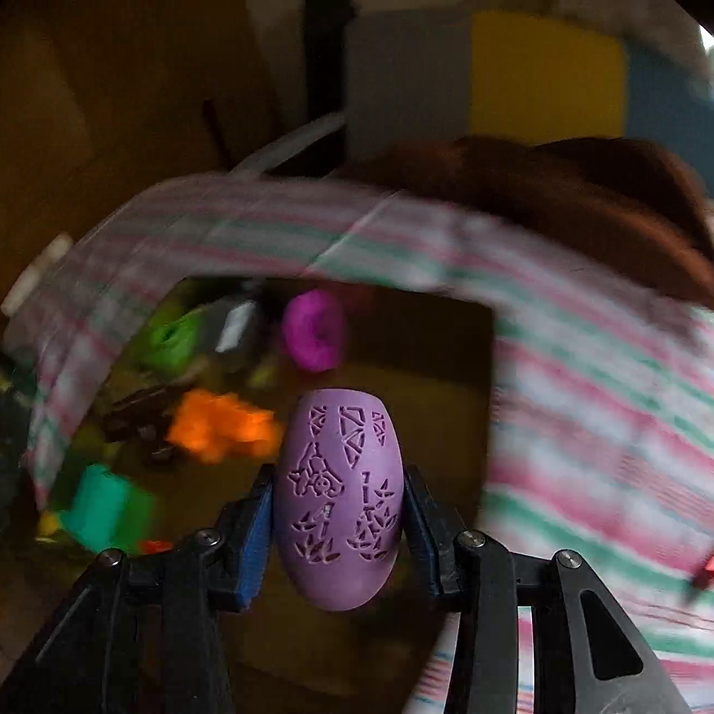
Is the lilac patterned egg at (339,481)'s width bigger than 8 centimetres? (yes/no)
no

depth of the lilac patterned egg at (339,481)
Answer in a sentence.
The camera sees the lilac patterned egg at (339,481) at a depth of 9.6 centimetres.

